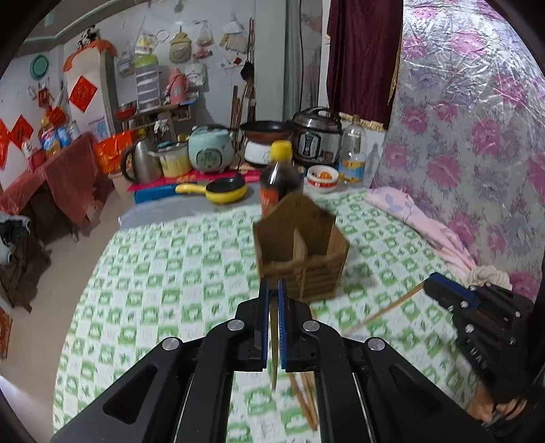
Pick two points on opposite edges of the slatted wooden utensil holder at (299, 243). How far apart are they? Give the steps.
Real size ≈ 15.8 cm
Edges: (253, 231), (345, 261)
Size in the image = √((345 − 253)² + (261 − 231)²) = 97 px
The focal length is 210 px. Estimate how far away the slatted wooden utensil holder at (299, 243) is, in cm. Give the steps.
Distance = focal length × real size / size in the image = 210 × 15.8 / 97 = 34.2 cm
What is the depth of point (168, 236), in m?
0.552
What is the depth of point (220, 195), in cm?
68.4
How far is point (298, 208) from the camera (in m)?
0.328
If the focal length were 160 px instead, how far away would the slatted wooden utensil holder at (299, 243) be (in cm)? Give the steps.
Distance = focal length × real size / size in the image = 160 × 15.8 / 97 = 26.1 cm
